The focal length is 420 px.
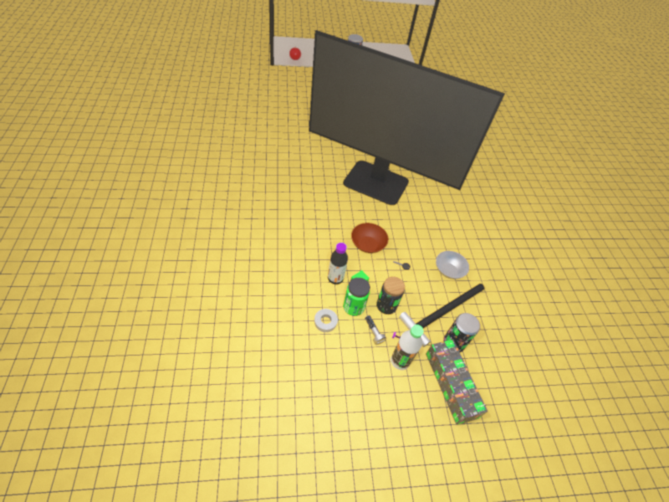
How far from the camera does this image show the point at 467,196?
1.595 meters

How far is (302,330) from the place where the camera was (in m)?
1.181

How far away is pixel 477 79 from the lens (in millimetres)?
2150

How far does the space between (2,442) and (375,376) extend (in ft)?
2.881

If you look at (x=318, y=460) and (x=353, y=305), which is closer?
(x=318, y=460)

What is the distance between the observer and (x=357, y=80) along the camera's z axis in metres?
1.320

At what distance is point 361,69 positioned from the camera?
4.225 ft

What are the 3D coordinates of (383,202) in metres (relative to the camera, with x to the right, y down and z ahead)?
(0.178, -0.178, 1.522)

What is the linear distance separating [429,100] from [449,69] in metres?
1.097

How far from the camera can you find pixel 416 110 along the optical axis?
4.273 feet

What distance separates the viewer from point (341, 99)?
139.5 centimetres

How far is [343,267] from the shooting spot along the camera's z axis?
121.9 cm

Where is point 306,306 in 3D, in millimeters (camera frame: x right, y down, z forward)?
(-82, 163, 1228)

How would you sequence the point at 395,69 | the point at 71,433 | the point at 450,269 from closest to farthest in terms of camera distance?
the point at 71,433 → the point at 395,69 → the point at 450,269

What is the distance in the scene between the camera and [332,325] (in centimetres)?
117.7

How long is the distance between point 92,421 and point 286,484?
1.573 feet

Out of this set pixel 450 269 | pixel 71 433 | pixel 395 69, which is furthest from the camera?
pixel 450 269

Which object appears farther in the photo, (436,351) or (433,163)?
(433,163)

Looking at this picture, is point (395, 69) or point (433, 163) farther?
point (433, 163)

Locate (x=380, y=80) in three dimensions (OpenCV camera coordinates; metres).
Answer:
(0.143, -0.523, 1.285)

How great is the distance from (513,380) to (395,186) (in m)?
0.779

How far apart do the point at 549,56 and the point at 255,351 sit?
2369 millimetres

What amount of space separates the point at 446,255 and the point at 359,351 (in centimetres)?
45.6
